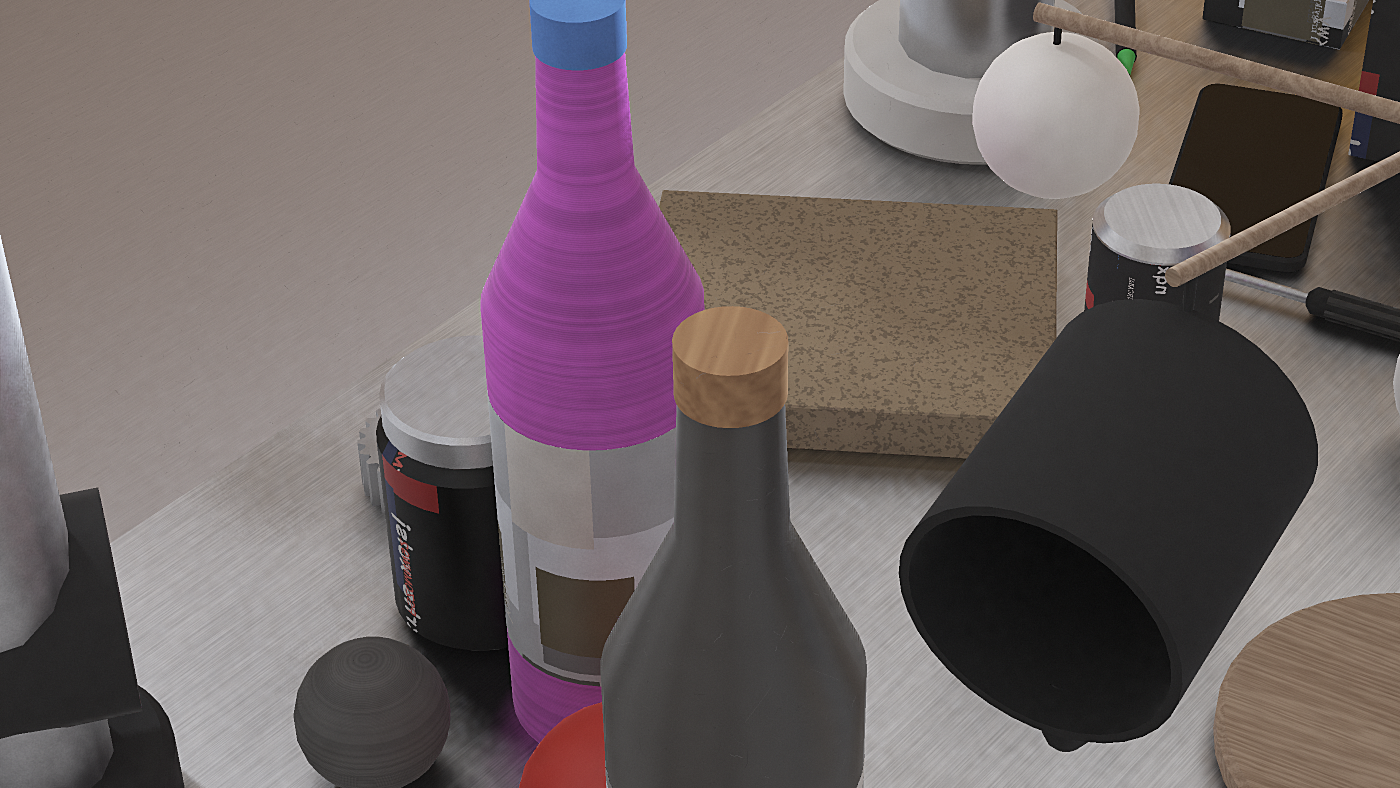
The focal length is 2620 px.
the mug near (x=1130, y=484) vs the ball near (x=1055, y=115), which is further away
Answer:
the ball
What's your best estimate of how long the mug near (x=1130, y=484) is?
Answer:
around 118 mm
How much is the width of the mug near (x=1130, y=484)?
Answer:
around 78 mm
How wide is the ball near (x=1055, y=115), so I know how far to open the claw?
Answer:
around 56 mm
